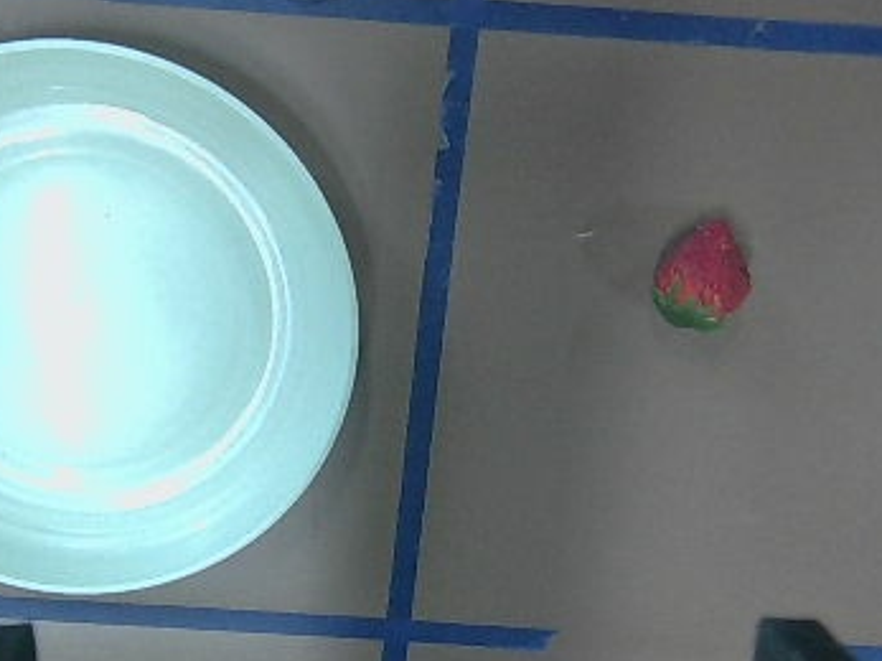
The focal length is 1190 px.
### Looking at the image, are the gripper's fingertips to the left or to the right of the plate at (69, 283)?
Right.

### Which horizontal direction must the strawberry at (702, 278) itself travel to be centred in the picture?
Left.

### up or down in the image to move the gripper away from the strawberry at (702, 278)?
Down.

